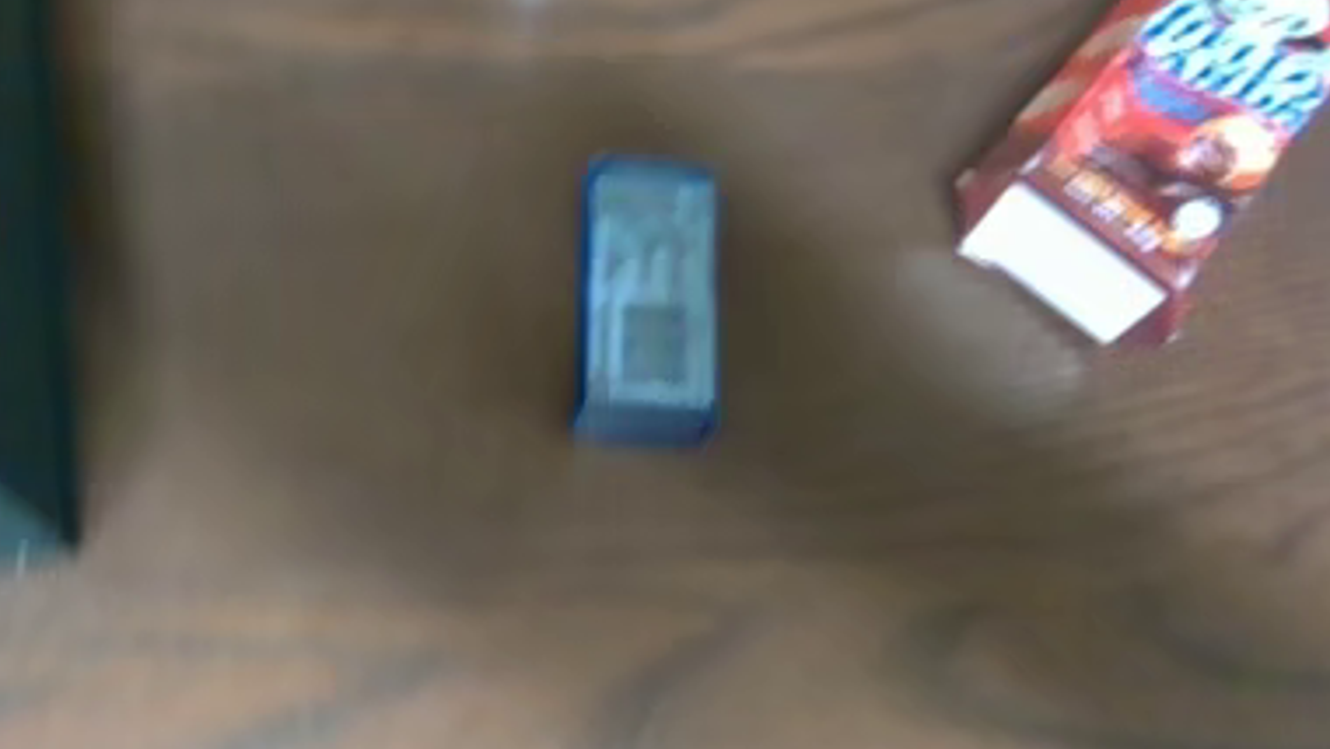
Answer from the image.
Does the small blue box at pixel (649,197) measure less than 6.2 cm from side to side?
yes
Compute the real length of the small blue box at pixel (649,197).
I make the small blue box at pixel (649,197) about 8.0 cm.
